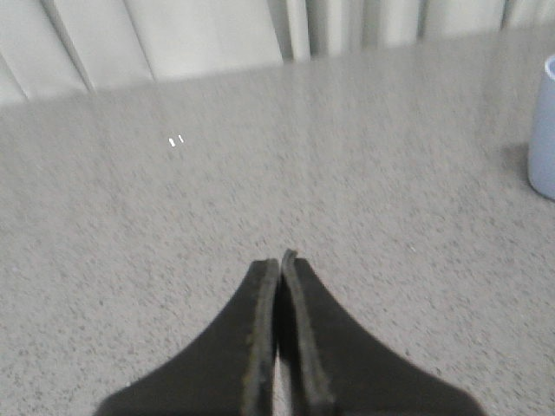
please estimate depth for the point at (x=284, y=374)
102 millimeters
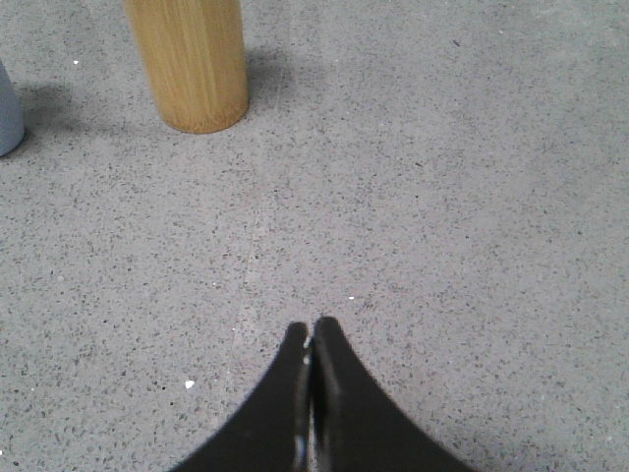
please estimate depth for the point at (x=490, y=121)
423 millimeters
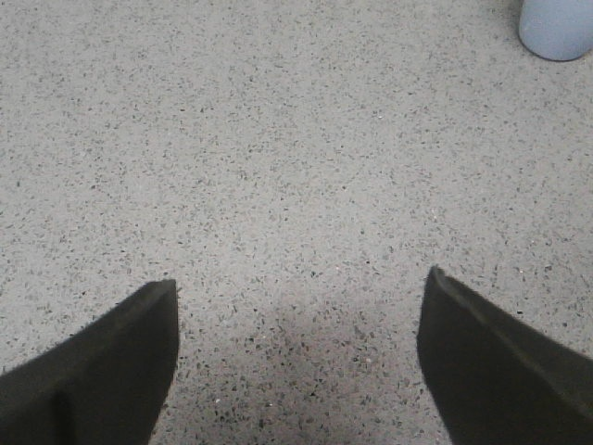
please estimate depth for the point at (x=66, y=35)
359 millimeters
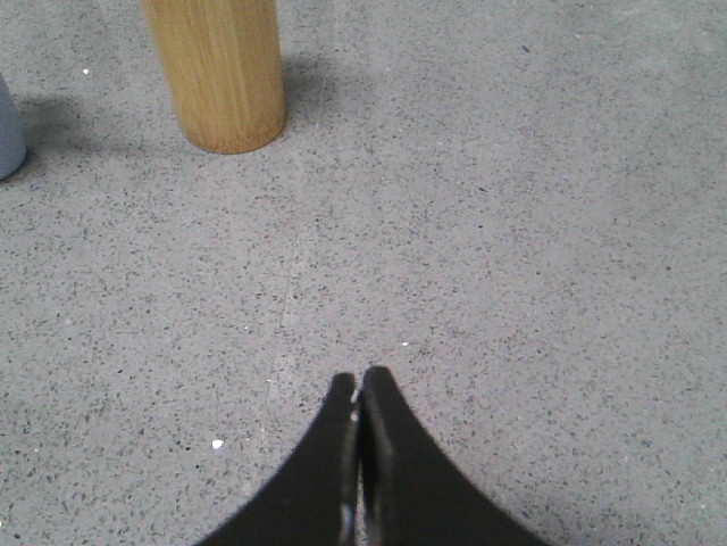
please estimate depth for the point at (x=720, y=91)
463 millimeters
